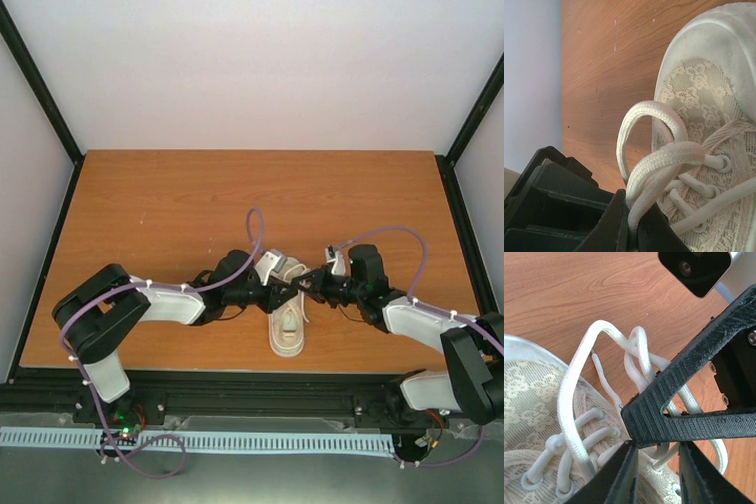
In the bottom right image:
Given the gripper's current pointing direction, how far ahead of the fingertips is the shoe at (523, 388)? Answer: Along the gripper's pointing direction, the shoe at (523, 388) lies ahead of the fingertips by 3.4 cm.
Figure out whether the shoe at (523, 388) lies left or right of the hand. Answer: With respect to the fingers, the shoe at (523, 388) is located on the left.
